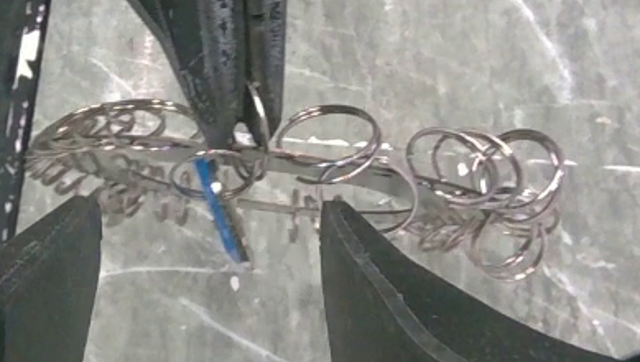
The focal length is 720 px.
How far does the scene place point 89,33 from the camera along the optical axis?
0.422m

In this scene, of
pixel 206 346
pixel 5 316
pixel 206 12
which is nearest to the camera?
pixel 5 316

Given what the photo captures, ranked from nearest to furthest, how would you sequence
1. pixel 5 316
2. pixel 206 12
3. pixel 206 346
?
1. pixel 5 316
2. pixel 206 12
3. pixel 206 346

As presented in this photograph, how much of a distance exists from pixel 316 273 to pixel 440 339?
0.331m

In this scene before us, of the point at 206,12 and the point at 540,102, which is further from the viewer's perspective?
the point at 540,102

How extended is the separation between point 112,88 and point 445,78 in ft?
0.645

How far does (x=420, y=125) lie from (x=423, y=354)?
1.143ft

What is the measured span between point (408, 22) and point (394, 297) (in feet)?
1.143

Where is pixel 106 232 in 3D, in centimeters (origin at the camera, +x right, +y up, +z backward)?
(-12.6, -3.0, -41.0)

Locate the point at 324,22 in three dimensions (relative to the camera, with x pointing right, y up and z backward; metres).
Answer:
(0.002, 0.095, -0.422)

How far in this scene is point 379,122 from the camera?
0.411 metres

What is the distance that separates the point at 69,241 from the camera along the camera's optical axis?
0.118 meters

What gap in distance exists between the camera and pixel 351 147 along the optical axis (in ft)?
1.361

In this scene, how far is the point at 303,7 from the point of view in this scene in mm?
423

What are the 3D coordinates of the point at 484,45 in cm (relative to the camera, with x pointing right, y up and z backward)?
(9.3, 7.9, -42.1)

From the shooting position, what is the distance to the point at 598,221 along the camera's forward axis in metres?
0.411

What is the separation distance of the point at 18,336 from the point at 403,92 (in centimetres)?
34.6

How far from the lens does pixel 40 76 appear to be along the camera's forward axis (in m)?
0.419

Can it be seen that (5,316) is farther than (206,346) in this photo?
No

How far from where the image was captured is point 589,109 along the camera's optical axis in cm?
41.8

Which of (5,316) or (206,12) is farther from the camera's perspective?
(206,12)

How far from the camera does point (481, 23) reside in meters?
0.423

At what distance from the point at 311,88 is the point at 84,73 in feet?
0.455
